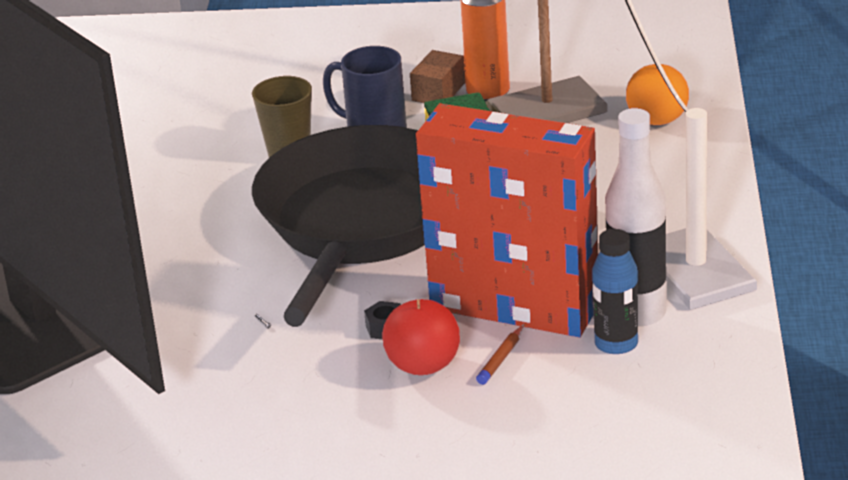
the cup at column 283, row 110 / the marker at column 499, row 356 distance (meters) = 0.46
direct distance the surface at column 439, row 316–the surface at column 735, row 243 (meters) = 0.38
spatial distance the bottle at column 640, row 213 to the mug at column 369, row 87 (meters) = 0.46
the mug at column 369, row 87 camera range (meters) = 2.53
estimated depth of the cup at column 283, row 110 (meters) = 2.52
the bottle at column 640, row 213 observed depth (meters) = 2.19
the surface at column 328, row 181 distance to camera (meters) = 2.53
